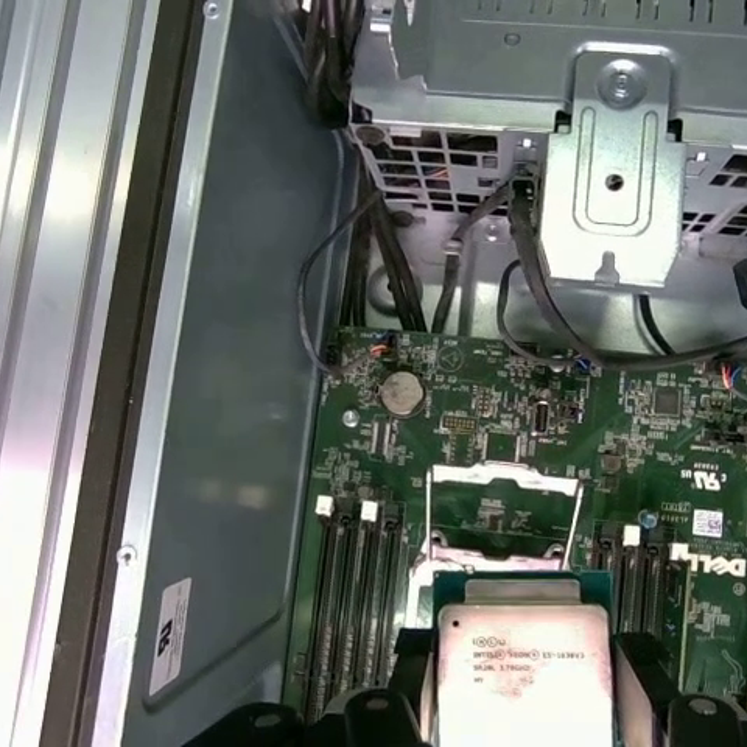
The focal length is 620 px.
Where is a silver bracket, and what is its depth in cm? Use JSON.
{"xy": [613, 185], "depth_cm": 21.7}
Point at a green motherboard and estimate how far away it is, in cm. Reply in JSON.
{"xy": [676, 466], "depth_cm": 28.2}
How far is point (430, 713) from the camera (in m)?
0.136
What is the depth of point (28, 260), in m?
0.339
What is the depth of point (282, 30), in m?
0.209
